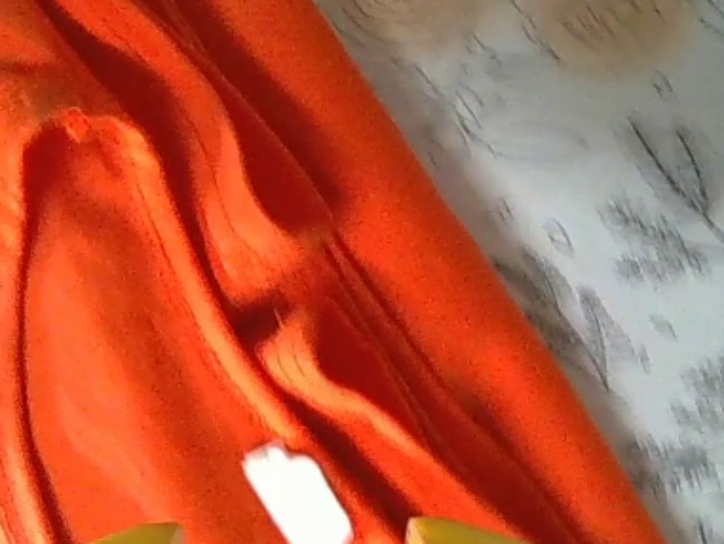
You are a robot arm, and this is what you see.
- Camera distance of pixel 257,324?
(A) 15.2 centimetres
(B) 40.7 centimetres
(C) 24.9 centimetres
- (A)
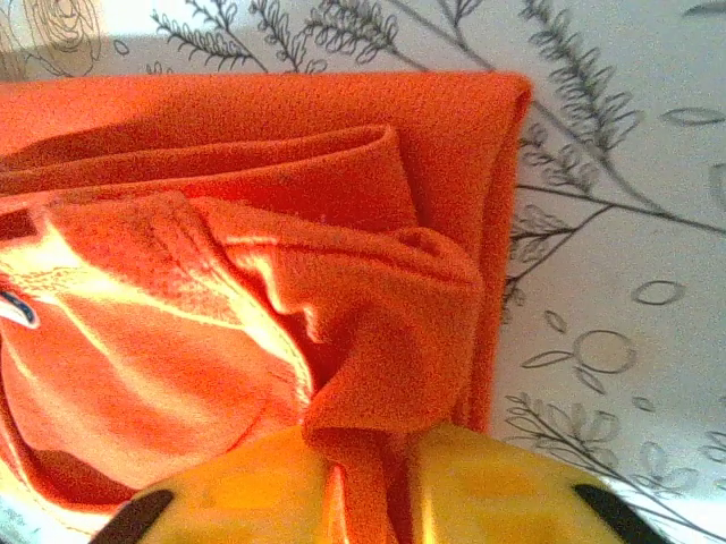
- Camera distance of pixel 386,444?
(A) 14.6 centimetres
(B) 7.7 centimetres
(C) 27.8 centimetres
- (B)
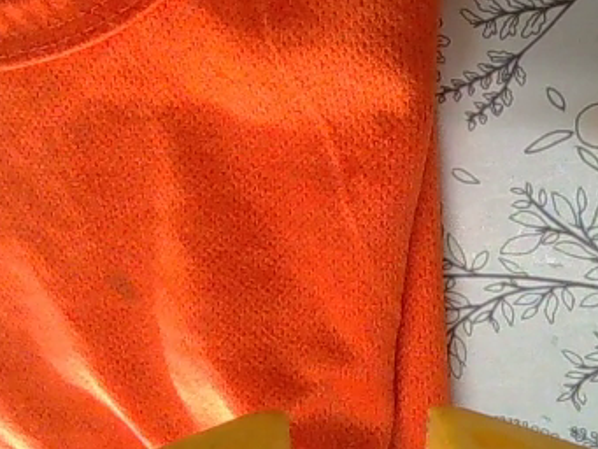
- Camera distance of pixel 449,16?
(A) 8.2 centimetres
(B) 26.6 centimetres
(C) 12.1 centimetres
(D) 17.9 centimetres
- (C)
